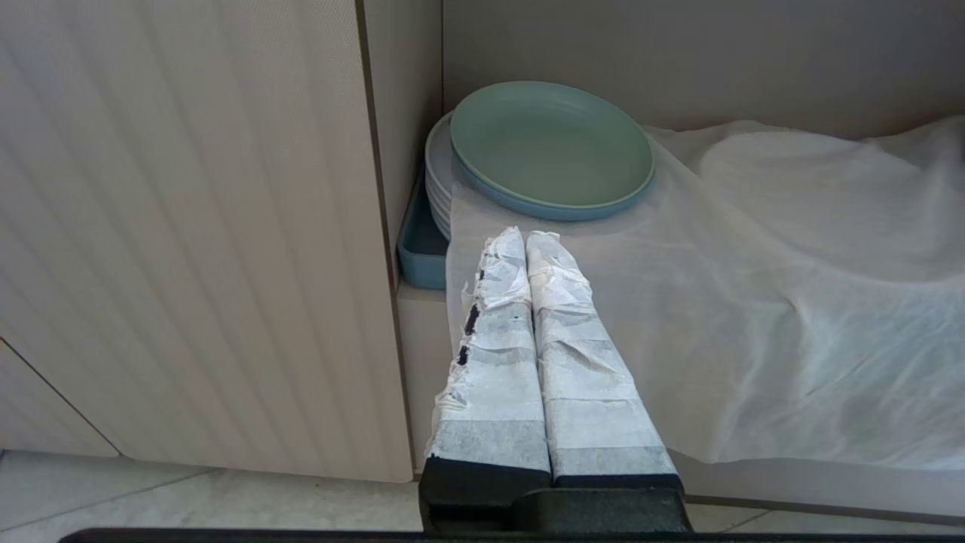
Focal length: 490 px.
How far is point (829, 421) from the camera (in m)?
0.457
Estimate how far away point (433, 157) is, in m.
0.437
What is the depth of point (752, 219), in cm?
41.6
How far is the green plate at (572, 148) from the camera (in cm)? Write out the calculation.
Real span: about 18.7 cm
Edge pixels: (451, 128), (652, 162)
Span in pixels = sqrt((652 - 451)^2 + (162 - 128)^2) = 204 px
Distance = focal length * real span / span in pixels = 490 * 18.7 / 204 = 44.9 cm
